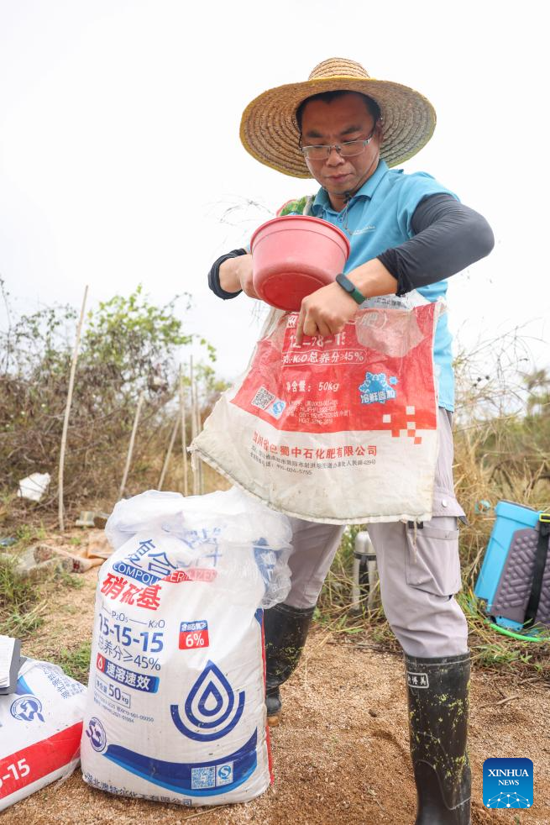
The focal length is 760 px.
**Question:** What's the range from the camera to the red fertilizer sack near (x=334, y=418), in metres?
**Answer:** The camera is 1.44 m from the red fertilizer sack near (x=334, y=418).

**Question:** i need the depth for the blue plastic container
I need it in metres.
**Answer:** It's about 2.47 m away.

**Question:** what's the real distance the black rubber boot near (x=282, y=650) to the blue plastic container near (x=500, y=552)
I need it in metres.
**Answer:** Close to 1.00 m.

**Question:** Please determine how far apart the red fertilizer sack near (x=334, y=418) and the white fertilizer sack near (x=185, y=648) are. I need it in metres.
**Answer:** Somewhere around 0.53 m.

